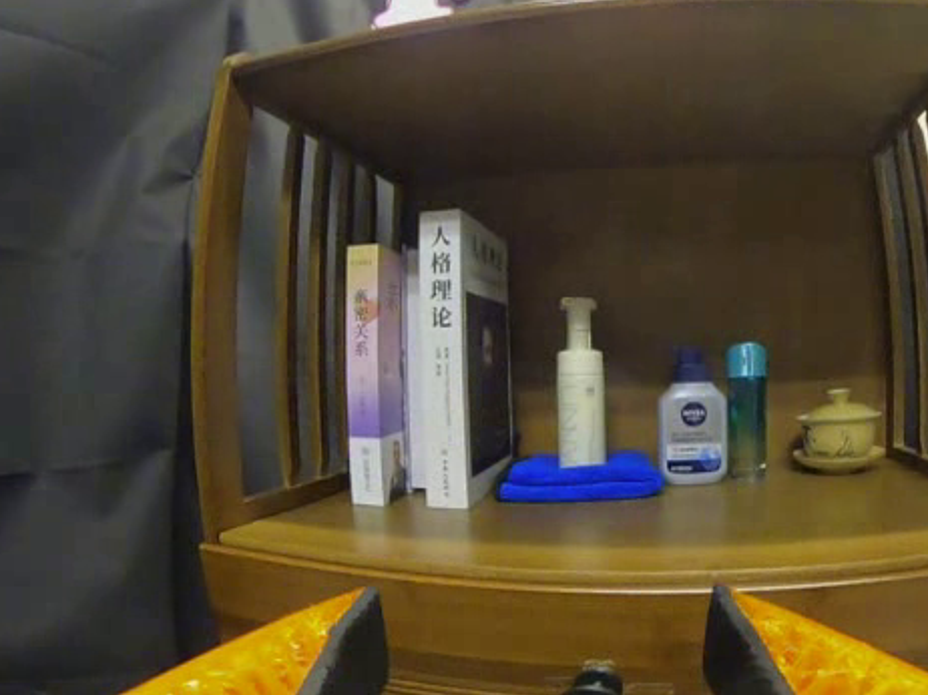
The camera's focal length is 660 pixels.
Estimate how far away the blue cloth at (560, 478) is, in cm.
54.5
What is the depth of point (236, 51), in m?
1.112
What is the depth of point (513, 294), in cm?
72.1
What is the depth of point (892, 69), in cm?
43.6
